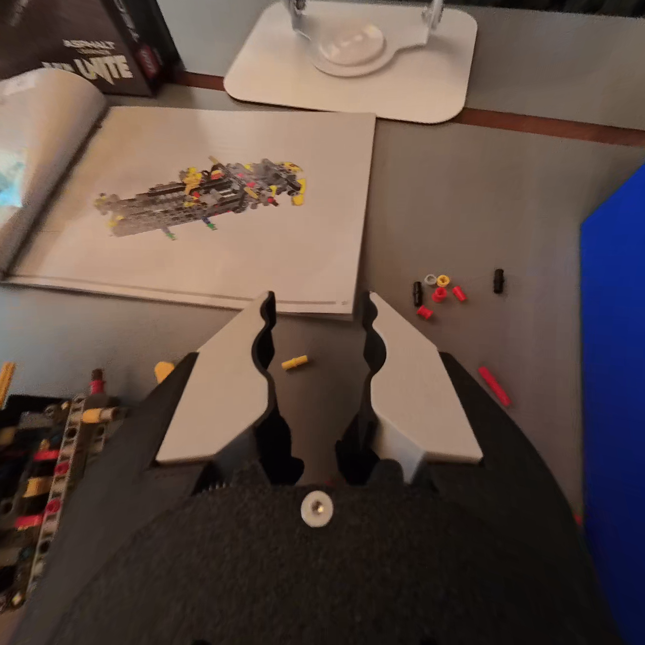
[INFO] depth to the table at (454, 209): 8.0 in.
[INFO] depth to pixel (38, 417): 5.7 in.
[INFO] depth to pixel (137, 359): 7.0 in.
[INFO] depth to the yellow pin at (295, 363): 6.6 in.
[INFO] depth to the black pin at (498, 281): 6.9 in.
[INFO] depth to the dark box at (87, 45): 9.3 in.
